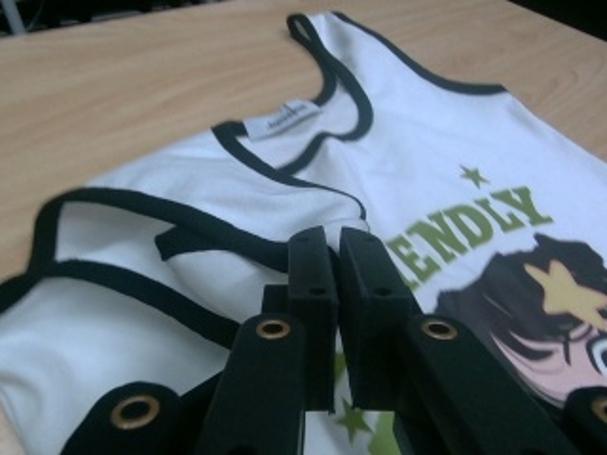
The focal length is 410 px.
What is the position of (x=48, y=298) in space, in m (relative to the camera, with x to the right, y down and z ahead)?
(-0.089, 0.025, 0.139)

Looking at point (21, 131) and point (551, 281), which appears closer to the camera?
point (551, 281)

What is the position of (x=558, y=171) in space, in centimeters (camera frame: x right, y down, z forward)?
(15.7, -3.4, 25.7)

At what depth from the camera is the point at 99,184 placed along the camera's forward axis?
0.198 meters

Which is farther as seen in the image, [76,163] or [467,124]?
[467,124]

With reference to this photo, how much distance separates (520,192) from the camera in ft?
0.784

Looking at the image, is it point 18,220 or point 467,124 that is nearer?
point 18,220

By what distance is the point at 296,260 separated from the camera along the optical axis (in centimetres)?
9.2

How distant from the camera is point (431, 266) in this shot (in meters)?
0.179

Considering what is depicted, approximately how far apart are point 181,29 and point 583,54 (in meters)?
0.375

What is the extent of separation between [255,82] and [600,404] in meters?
0.276

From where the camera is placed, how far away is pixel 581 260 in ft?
0.680

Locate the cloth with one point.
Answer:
(334, 249)

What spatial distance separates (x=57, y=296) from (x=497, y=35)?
0.439 metres

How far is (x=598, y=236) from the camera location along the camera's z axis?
221 mm

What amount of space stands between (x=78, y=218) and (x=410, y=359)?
15.4cm

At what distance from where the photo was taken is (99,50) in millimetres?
295

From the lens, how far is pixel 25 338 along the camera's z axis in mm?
128
